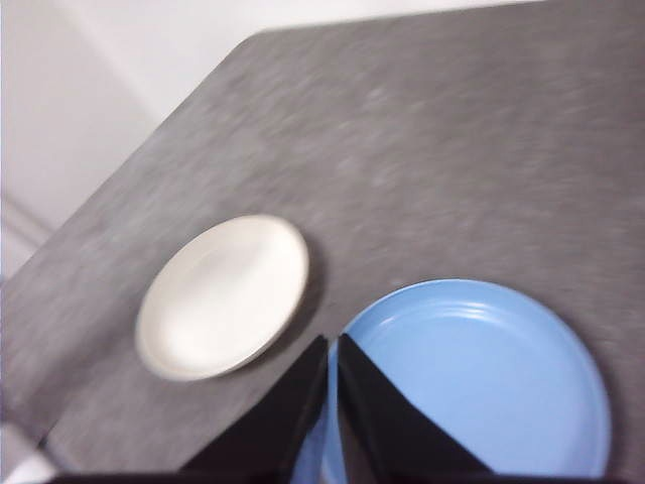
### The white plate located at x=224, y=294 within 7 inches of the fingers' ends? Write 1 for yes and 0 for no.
0

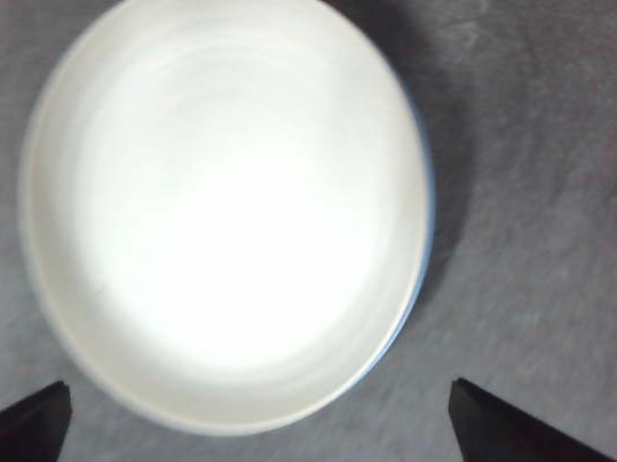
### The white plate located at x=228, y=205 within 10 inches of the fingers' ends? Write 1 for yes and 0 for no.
1

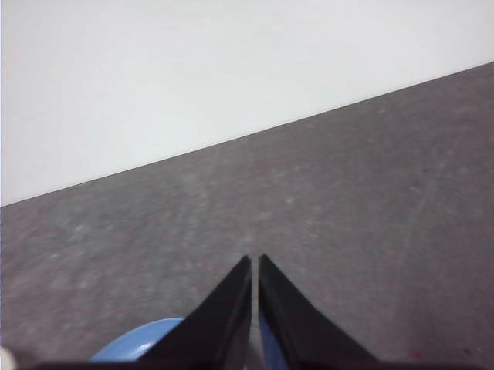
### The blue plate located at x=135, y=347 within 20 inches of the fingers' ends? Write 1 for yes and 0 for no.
1

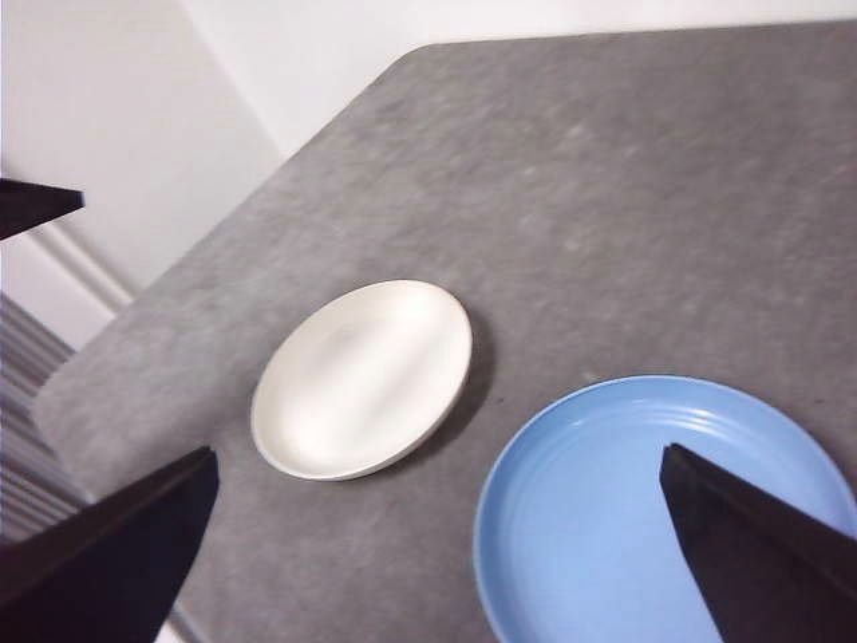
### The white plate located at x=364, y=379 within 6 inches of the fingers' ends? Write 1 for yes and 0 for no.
0

